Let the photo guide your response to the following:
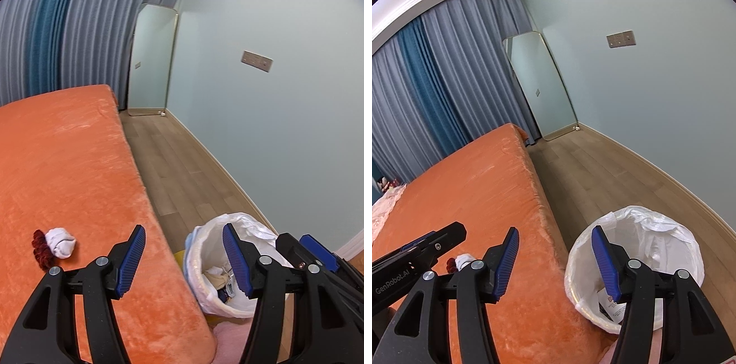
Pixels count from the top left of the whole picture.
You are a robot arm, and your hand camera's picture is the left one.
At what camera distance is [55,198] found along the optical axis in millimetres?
371

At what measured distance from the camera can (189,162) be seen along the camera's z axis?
143.5cm

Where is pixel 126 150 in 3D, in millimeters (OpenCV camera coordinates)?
(-203, -116, 602)

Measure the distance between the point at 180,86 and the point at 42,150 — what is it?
1578 mm

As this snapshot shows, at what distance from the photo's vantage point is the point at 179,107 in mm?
1773

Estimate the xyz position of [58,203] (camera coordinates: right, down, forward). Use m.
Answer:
(-0.319, 0.056, 0.362)

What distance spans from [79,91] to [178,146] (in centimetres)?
100.5

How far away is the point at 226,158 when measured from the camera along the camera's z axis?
4.309 feet

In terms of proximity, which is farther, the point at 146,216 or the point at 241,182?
the point at 241,182

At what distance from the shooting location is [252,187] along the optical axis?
3.705 ft

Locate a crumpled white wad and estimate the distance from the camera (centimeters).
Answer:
(61, 242), 25.9 centimeters

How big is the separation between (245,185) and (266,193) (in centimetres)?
18.5

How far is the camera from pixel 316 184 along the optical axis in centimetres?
70.5

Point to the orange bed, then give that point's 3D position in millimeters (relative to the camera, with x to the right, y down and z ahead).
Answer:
(42, 168), at (-456, -45, 430)

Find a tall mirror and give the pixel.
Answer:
(151, 59)

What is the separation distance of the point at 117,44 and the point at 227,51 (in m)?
1.161

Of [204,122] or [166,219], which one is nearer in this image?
[166,219]

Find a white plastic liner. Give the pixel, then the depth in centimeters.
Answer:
[241,224], 41.5 centimeters

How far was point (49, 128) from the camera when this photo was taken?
0.595 meters

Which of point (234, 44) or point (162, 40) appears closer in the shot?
point (234, 44)

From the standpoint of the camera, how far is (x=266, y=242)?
39.6 cm
